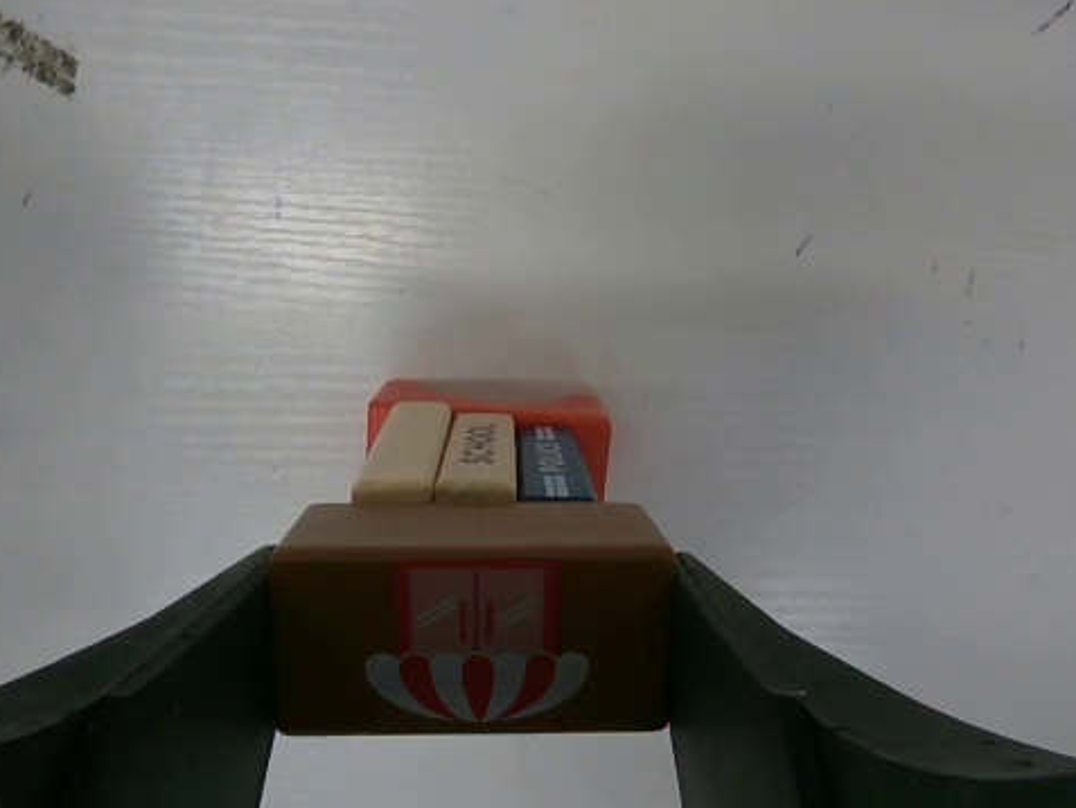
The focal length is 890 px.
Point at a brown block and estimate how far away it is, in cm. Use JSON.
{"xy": [517, 617], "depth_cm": 12.9}
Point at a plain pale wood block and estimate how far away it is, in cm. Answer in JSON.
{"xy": [402, 466], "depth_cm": 16.5}
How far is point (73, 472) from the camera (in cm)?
24.8
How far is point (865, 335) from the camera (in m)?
0.24
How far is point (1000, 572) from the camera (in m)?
0.26
